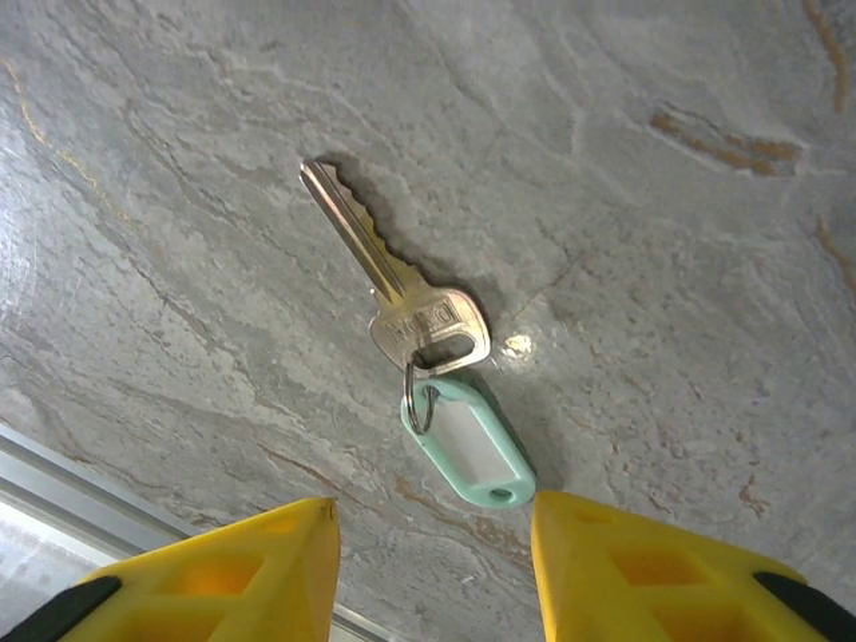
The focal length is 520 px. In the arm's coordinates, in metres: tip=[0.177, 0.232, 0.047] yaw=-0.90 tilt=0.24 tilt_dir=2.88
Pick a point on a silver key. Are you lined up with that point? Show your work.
Silver key: at (395, 288)
Where the gripper would land: (461, 399)
Error right in the picture ~ -0.014 m
Error up in the picture ~ 0.028 m
Picture right, in the arm's axes = (cos(yaw), sin(yaw)) = (cos(-0.90), sin(-0.90)) = (0.622, -0.783)
Picture up, in the arm's axes = (-sin(yaw), cos(yaw)) = (0.783, 0.622)
Move = error right * picture right + error up * picture up = -0.014 * (0.622, -0.783) + 0.028 * (0.783, 0.622) = (0.013, 0.028) m
Goal = tip + move = (0.177, 0.232) + (0.013, 0.028) = (0.190, 0.260) m
Length of the move = sqrt(0.013**2 + 0.028**2) = 0.031 m
Lined up (within 0.02 m)? 0.031 >= 0.02, so no
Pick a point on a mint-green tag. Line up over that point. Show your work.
Mint-green tag: at (468, 442)
Where the gripper would land: (461, 399)
Error right in the picture ~ 0.002 m
Error up in the picture ~ -0.015 m
Picture right, in the arm's axes = (cos(yaw), sin(yaw)) = (cos(-0.90), sin(-0.90)) = (0.622, -0.783)
Picture up, in the arm's axes = (-sin(yaw), cos(yaw)) = (0.783, 0.622)
Move = error right * picture right + error up * picture up = 0.002 * (0.622, -0.783) + (-0.015) * (0.783, 0.622) = (-0.011, -0.011) m
Goal = tip + move = (0.177, 0.232) + (-0.011, -0.011) = (0.166, 0.221) m
Length of the move = sqrt((-0.011)**2 + (-0.011)**2) = 0.016 m
Already lined up (within 0.02 m)? 0.016 < 0.02, so yes
